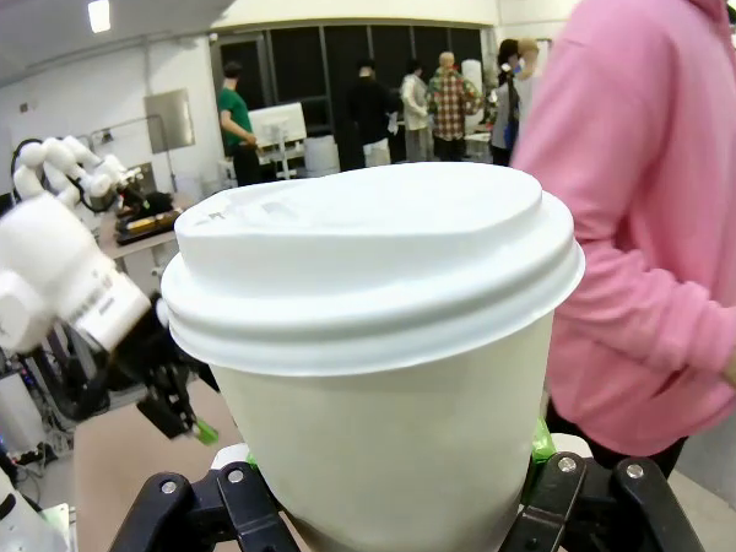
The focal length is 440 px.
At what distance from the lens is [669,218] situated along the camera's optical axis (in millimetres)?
395

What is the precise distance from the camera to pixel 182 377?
46.3 centimetres

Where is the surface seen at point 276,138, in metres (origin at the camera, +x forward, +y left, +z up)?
(4.900, 1.048, 1.584)

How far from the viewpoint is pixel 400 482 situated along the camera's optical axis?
0.078 m

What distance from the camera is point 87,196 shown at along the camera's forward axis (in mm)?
1856

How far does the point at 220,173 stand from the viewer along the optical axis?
582.6 cm

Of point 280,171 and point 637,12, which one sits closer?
point 637,12

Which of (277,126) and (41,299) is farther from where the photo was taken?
(277,126)

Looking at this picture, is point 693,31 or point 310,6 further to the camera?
point 310,6

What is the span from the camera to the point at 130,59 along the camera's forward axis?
4962mm

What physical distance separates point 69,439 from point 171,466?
169.5 cm

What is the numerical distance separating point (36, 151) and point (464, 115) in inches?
147.17

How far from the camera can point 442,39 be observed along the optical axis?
6.774 meters

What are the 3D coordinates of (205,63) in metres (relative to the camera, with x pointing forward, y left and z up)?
(5.521, 2.287, 3.000)

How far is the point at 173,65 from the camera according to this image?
5311mm

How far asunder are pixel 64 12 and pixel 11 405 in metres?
3.559

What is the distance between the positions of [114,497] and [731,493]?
1.968 m

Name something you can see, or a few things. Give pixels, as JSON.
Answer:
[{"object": "tall white paper cup", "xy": [377, 352]}]
